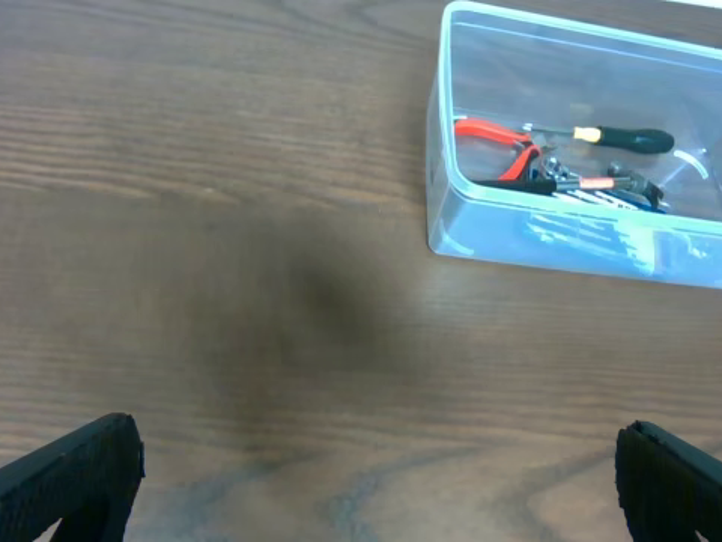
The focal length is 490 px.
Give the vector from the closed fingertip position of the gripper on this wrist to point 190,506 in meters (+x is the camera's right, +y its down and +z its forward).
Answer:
(-0.100, 0.100, 0.185)

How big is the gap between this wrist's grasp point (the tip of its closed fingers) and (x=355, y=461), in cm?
22.3

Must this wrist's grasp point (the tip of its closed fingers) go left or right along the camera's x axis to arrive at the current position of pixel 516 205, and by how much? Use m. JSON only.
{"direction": "right", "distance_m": 0.091}

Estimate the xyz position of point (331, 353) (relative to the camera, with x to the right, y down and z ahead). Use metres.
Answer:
(-0.020, 0.055, 0.332)

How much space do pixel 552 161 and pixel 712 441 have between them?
0.24 meters

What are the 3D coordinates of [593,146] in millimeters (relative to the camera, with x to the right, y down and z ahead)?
(222, -118, 456)

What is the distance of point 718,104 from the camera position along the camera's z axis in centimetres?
42.7

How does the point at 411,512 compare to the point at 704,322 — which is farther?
the point at 704,322

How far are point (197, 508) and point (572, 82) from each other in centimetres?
43.4

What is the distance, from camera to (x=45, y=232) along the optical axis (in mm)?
346

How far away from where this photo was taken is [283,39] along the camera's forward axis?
0.47 m

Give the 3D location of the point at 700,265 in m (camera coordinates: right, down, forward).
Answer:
(0.261, -0.004, 0.362)

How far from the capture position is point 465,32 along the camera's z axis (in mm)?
382

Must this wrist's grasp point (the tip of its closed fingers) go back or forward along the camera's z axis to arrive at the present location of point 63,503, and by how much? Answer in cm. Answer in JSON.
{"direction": "back", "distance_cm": 1.9}

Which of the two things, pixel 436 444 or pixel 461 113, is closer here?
pixel 436 444

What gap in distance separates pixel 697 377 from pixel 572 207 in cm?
18.6

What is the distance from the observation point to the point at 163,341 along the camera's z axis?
1.055 ft

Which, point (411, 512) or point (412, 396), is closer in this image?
point (411, 512)

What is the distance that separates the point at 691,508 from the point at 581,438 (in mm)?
284

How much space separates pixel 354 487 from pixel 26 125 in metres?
0.36

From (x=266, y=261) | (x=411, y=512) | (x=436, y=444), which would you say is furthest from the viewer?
(x=266, y=261)

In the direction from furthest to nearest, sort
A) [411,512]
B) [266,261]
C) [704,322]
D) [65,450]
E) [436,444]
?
[704,322] > [266,261] > [436,444] > [411,512] > [65,450]

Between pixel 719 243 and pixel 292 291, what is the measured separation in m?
0.30

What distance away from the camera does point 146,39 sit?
445 millimetres

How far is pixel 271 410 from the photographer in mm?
310

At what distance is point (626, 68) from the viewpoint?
40.4 cm

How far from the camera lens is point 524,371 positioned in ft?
1.13
